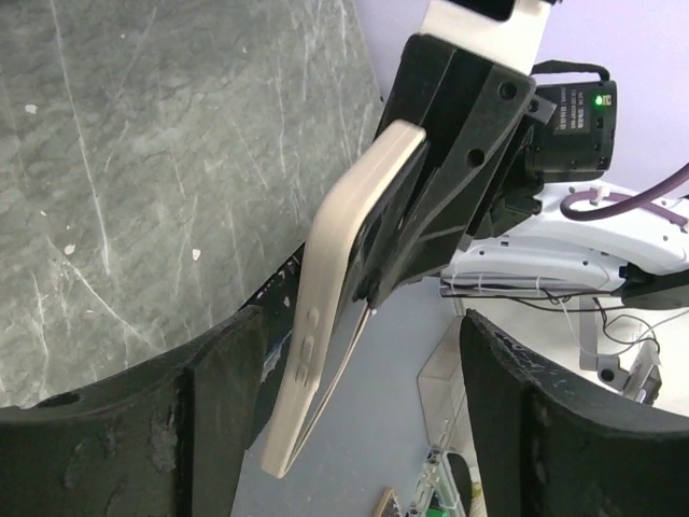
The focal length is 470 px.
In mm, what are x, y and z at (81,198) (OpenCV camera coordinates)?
(-187, -43, 346)

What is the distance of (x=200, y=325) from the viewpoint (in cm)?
42.9

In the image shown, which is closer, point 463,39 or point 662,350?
point 463,39

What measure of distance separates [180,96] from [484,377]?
394 mm

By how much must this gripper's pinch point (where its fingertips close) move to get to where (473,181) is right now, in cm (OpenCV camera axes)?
(5.6, -5.5, 6.9)

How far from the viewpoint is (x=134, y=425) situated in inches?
2.88

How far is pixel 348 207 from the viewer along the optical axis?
13.2 centimetres

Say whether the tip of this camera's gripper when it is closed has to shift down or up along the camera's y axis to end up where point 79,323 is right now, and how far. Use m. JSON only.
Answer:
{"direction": "down", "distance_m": 0.028}

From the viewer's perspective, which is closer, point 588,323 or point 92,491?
point 92,491

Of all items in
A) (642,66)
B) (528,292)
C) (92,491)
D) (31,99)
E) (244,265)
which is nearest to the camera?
(92,491)

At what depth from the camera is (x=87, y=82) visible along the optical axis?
0.352 metres

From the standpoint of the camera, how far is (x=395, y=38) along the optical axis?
0.716 meters

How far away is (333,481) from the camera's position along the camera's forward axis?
0.587 metres

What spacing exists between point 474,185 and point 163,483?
182 millimetres

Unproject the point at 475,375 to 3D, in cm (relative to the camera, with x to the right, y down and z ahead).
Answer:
(3.5, 3.1, 12.1)

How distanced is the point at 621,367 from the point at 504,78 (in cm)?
79.5

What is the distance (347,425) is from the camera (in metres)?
0.619

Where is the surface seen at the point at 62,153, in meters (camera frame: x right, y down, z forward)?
(-0.195, -0.073, 0.337)

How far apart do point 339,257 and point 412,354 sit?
69.5 cm

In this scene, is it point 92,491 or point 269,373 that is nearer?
point 92,491

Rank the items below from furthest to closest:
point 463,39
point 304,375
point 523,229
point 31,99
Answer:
point 523,229, point 31,99, point 463,39, point 304,375

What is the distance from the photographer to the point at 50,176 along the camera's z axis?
1.082ft

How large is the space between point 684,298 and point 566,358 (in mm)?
526

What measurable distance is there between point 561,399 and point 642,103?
69.2 cm

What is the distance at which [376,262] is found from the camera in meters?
0.190

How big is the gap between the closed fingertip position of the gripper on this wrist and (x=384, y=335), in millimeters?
575

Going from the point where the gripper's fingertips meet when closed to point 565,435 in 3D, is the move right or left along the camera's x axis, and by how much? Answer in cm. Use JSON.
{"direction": "right", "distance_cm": 2.5}
